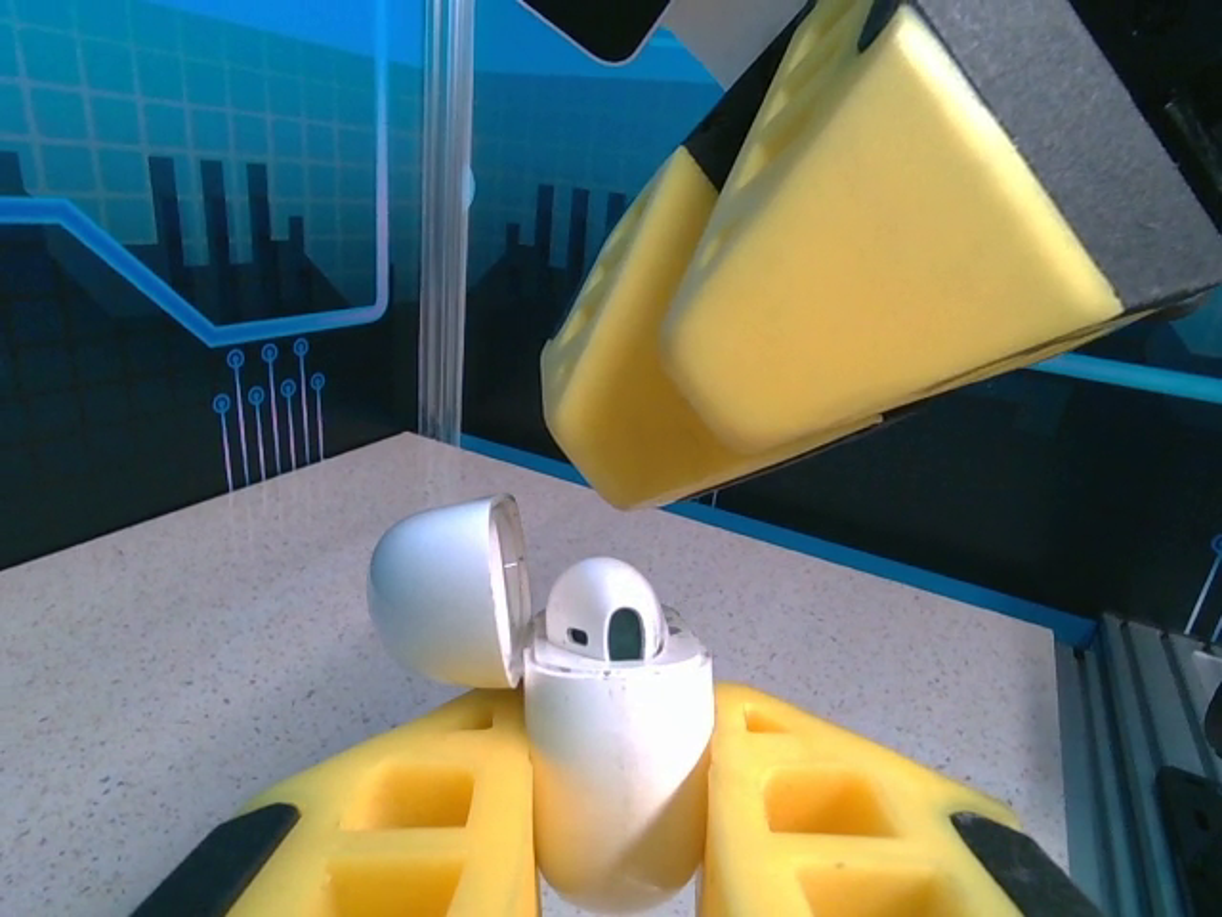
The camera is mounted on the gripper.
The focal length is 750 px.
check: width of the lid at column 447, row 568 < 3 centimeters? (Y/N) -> Y
